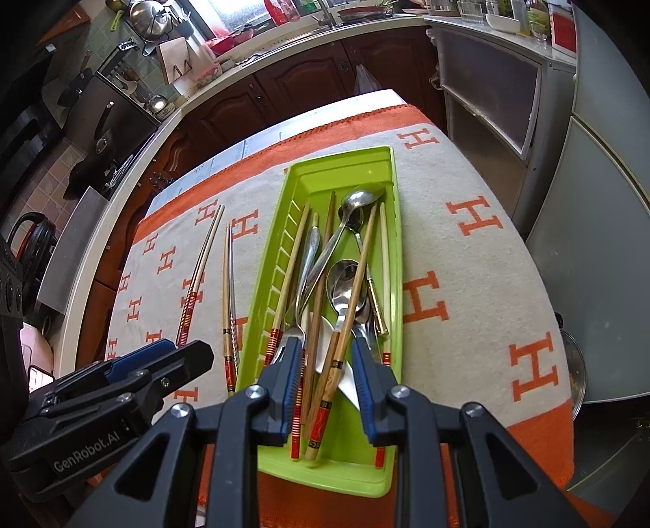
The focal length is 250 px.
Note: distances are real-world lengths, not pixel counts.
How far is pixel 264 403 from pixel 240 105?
1112 mm

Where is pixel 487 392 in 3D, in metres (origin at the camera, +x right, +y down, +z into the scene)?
(0.121, 0.084, 0.143)

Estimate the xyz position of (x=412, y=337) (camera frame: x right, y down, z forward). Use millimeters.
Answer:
(68, 45, 185)

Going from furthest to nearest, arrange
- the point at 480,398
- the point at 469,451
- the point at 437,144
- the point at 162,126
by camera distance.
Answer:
the point at 162,126
the point at 437,144
the point at 480,398
the point at 469,451

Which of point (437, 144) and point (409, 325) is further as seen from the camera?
point (437, 144)

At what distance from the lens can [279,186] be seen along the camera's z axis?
0.328 m

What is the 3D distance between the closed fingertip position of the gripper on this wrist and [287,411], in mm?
56

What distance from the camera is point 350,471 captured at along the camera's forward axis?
141mm

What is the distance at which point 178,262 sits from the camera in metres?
0.344

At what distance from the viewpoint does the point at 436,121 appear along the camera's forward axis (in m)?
0.912

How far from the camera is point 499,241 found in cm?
18.8

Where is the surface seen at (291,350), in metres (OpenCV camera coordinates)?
(-0.015, 0.032, 0.108)

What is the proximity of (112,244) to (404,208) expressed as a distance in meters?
0.670

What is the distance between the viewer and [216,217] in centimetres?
35.0

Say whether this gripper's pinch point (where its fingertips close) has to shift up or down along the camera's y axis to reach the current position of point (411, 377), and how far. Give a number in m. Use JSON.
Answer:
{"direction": "down", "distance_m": 0.037}

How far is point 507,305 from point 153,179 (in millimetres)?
914

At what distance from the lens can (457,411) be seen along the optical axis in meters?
0.071

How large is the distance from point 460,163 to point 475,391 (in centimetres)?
24.7

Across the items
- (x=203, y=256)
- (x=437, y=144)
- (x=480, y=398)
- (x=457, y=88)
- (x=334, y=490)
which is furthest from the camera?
(x=457, y=88)

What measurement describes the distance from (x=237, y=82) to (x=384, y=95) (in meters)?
0.712

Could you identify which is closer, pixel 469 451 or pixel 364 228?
pixel 469 451

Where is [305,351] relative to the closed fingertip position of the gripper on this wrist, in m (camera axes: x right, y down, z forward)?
(-0.017, 0.020, 0.062)

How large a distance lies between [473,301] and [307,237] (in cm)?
16.9

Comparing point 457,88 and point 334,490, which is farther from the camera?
point 457,88

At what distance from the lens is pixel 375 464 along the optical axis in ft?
0.477

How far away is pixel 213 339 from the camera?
253 millimetres

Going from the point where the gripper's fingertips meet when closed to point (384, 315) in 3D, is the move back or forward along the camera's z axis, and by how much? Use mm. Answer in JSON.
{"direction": "forward", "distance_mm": 65}
